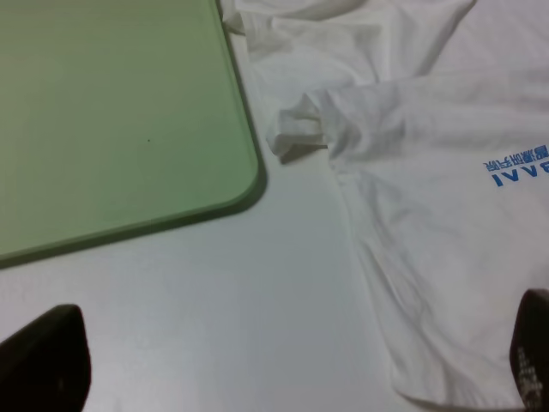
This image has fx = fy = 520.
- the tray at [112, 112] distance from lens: 0.454 meters
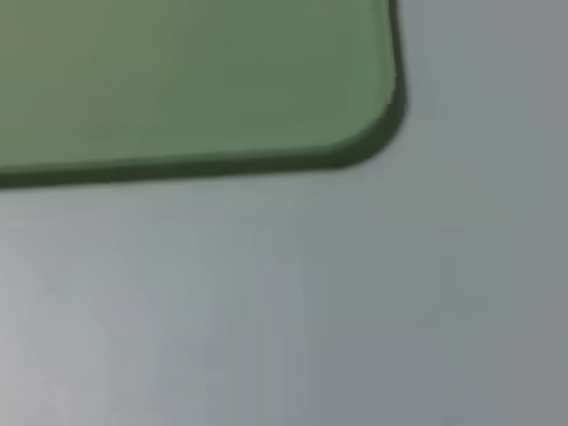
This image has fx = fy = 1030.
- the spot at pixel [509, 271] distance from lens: 0.391 meters
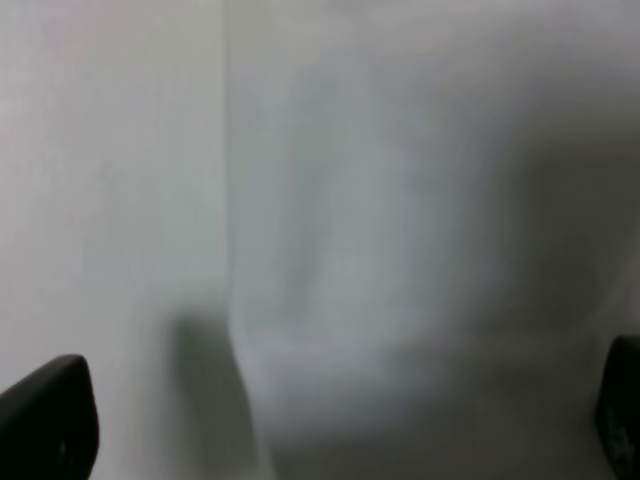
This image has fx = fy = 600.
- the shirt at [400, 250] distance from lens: 0.140 meters
